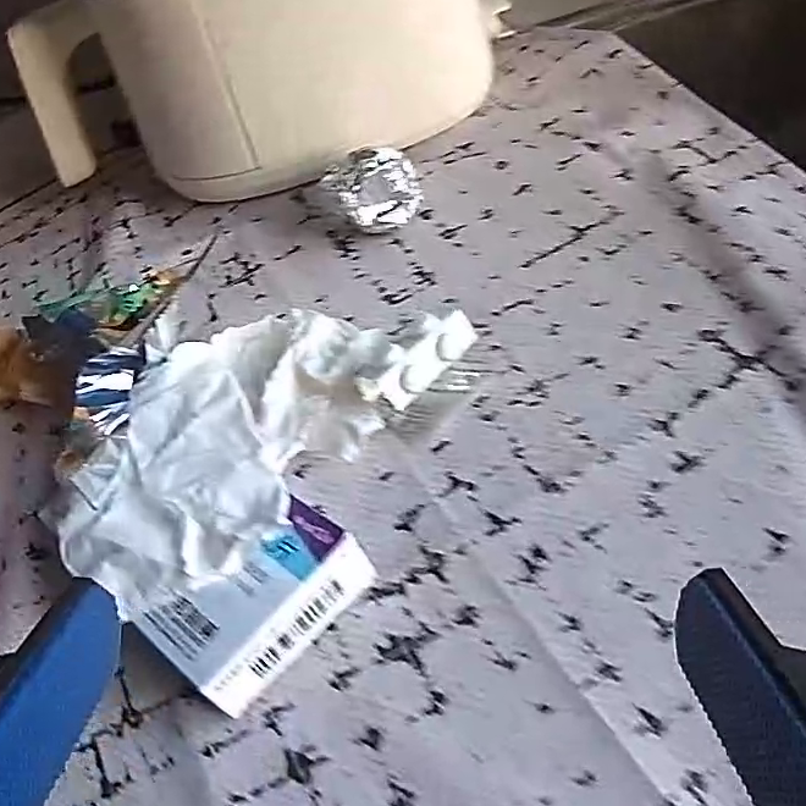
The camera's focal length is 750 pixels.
If the picture loses rows of pixels from its bottom, does the foil ball near (374, 183) outlast the crumpled white tissue near (261, 421)?
yes
Is the crumpled white tissue near (261, 421) closest to the right or left edge of the photo?
left
